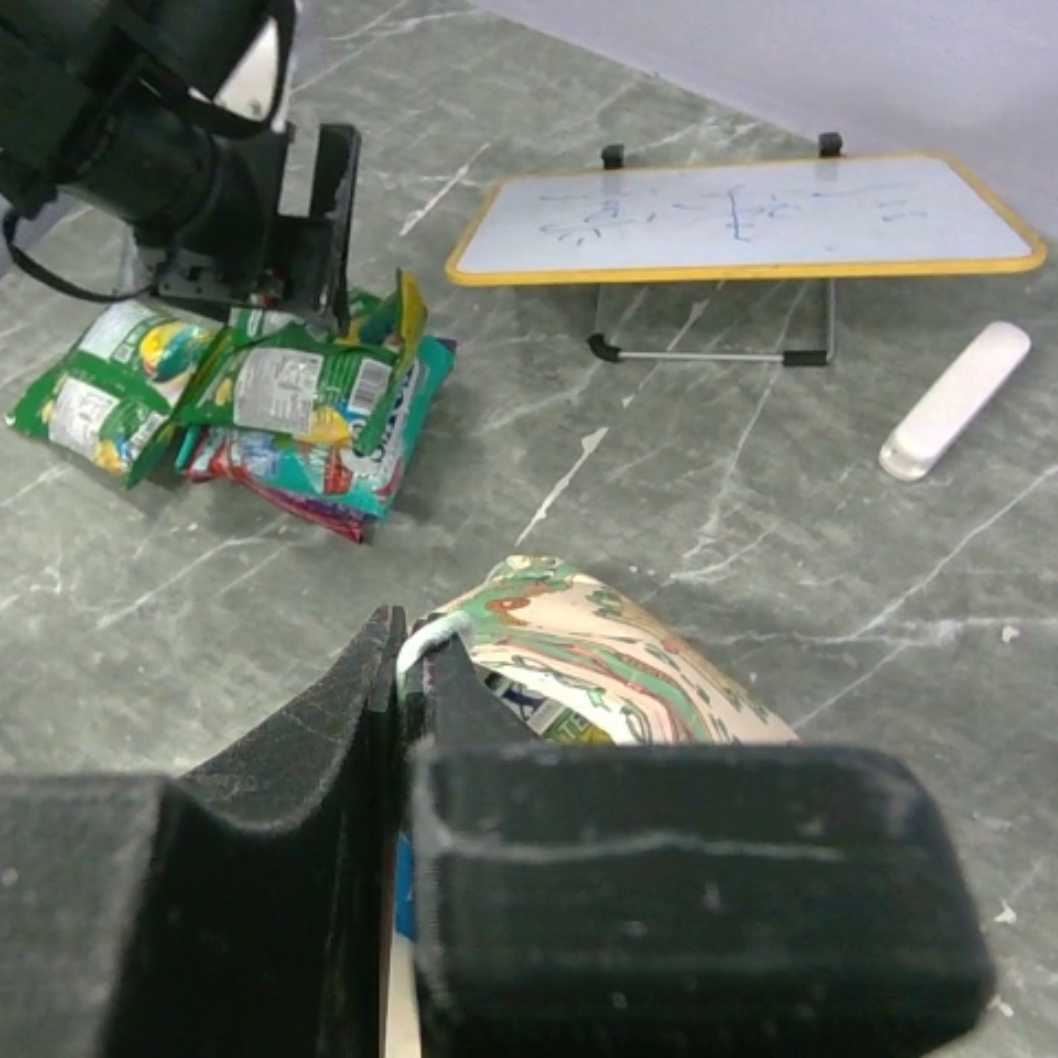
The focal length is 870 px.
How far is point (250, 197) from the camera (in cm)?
42.4
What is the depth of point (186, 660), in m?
0.57
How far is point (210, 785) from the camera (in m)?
0.08
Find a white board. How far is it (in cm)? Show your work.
Position in the image: (887, 214)
Edges: (473, 225), (1011, 212)
Size in the image = √((1011 - 473)² + (225 - 212)²) = 538 px
Actual size ≈ 30.0 cm
Depth = focal length × actual size / size in the image = 870 × 30.0 / 538 = 48.5 cm
